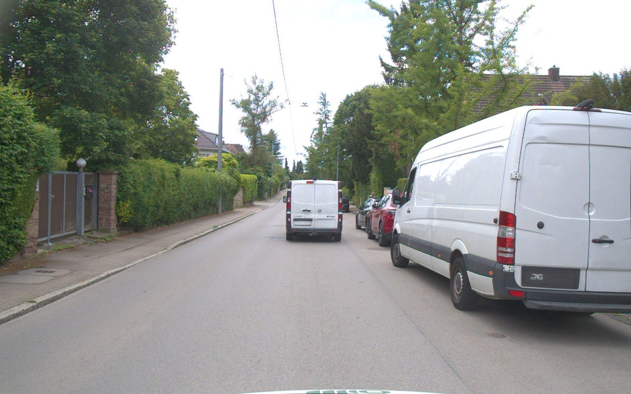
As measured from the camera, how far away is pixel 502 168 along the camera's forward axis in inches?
254

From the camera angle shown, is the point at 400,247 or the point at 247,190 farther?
the point at 247,190

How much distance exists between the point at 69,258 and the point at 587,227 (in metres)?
10.2

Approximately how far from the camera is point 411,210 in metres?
10.6

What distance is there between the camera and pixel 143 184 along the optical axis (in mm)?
17265

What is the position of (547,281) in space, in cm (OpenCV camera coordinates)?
(256, 95, 601)

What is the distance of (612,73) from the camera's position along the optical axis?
33061 mm

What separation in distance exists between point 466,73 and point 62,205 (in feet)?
61.6

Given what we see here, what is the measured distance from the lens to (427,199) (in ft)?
31.6

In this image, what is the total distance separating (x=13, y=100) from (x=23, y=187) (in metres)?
1.50

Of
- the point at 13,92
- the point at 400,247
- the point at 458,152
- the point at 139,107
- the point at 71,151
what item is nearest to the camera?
the point at 458,152

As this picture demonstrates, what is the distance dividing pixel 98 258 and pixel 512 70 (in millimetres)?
19504

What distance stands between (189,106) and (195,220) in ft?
48.9

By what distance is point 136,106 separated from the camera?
17.8 meters

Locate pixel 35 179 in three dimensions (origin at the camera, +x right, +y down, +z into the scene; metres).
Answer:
(-5.68, -0.26, 10.58)

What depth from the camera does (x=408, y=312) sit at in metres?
6.99

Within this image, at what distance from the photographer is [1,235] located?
379 inches

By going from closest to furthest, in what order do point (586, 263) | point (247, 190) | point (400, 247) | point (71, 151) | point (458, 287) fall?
point (586, 263) → point (458, 287) → point (400, 247) → point (71, 151) → point (247, 190)

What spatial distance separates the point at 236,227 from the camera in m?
24.6

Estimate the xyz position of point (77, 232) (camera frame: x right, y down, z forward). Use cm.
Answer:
(-664, 100, 1448)

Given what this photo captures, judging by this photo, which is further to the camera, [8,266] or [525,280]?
[8,266]

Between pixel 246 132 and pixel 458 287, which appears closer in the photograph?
pixel 458 287

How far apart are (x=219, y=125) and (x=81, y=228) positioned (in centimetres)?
2073
